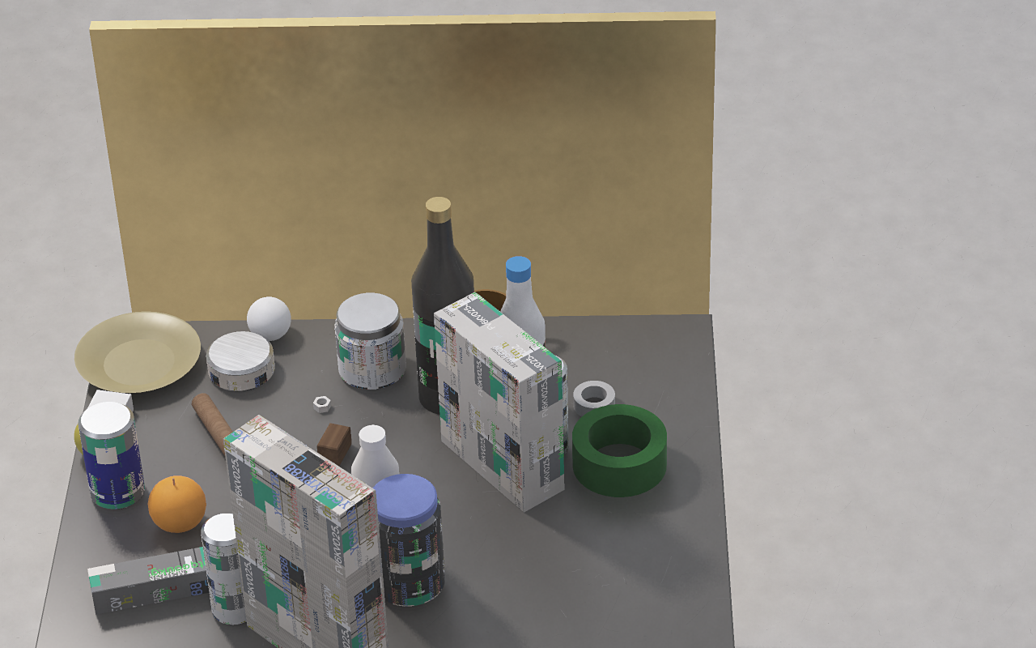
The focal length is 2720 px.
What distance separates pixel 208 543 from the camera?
119.75 inches

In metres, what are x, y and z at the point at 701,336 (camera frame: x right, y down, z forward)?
(0.236, 0.016, 3.497)

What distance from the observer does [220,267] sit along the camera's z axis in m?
3.80

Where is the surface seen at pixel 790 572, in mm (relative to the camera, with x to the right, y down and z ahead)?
(443, 404, 4423)

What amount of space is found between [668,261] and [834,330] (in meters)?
1.17

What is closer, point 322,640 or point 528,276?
point 322,640

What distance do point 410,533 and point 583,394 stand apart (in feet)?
1.39

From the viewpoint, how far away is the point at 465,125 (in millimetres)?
3641

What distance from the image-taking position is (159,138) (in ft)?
12.01

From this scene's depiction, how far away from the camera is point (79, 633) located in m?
3.12

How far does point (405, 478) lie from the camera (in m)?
3.10

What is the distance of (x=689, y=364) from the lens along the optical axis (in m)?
3.45

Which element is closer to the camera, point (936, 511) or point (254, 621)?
point (254, 621)

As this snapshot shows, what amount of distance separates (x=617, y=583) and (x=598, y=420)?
23.7 cm

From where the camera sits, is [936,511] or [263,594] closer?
[263,594]

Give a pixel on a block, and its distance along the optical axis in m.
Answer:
(335, 443), 3.312 m

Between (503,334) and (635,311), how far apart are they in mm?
681

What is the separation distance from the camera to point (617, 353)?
136.81 inches
